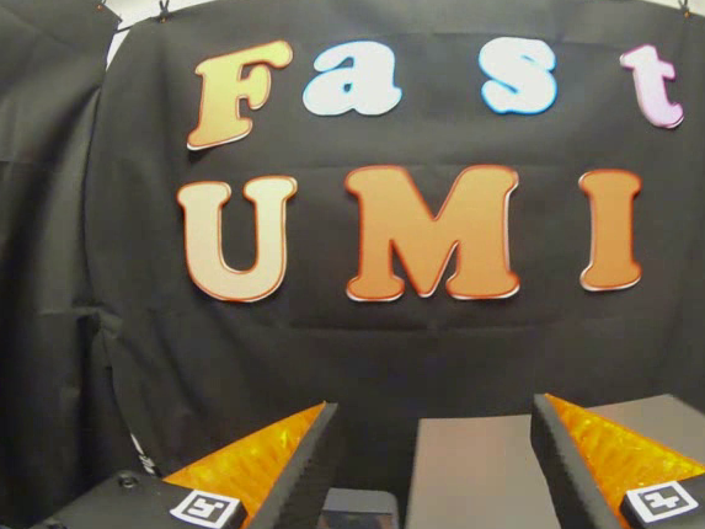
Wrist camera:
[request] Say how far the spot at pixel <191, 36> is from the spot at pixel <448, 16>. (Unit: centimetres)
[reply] 81.6 centimetres.
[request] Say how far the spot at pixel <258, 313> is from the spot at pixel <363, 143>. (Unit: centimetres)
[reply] 52.2 centimetres.
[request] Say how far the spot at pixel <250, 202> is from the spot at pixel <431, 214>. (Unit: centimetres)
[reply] 43.7 centimetres.
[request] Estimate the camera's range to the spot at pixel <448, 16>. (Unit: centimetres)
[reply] 88.0 centimetres.
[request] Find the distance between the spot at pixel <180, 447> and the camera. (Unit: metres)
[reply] 1.027 metres.
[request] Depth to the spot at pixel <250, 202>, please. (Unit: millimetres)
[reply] 957 millimetres.
